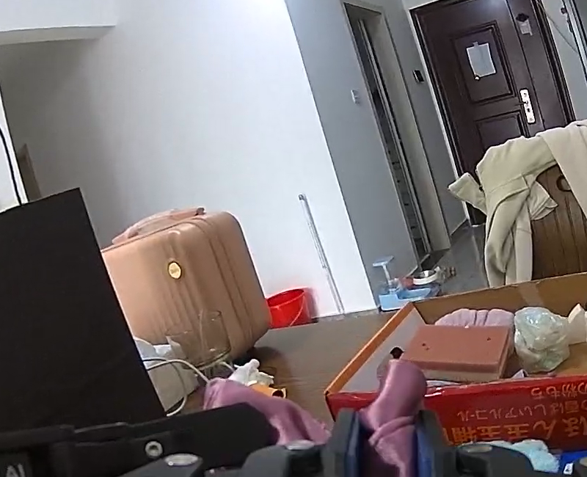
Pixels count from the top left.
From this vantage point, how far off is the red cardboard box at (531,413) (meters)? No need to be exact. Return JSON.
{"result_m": 0.4}
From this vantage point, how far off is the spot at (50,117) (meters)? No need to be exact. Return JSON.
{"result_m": 4.1}
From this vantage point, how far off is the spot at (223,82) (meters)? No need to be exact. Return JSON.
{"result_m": 3.2}
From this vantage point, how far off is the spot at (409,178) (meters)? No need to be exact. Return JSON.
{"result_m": 4.1}
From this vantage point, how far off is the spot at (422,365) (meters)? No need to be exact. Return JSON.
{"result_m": 0.5}
